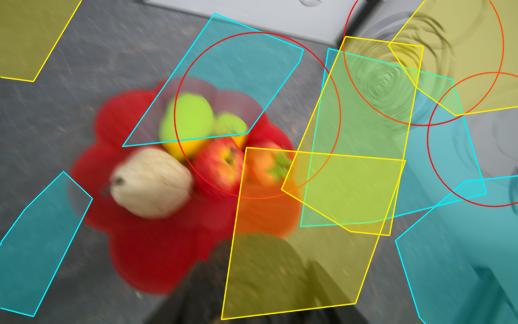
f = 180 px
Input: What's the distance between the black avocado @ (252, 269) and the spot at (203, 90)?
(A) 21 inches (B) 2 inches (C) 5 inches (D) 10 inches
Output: D
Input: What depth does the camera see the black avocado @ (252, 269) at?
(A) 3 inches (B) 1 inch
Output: A
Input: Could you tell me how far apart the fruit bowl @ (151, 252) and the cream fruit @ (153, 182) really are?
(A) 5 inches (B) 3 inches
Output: B
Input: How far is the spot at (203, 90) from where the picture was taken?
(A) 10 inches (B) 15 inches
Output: A
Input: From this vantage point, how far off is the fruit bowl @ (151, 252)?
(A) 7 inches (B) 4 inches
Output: A
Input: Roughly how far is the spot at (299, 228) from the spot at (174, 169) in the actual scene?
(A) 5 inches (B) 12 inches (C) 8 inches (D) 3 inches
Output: C
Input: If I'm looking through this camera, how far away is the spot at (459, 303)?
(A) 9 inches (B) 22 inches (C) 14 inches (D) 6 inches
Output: C
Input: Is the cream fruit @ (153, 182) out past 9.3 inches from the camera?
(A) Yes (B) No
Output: B
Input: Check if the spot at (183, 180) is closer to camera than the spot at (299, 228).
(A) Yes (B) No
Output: A
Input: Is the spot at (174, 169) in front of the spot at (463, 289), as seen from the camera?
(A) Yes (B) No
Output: A
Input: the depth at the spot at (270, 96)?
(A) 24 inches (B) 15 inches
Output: B
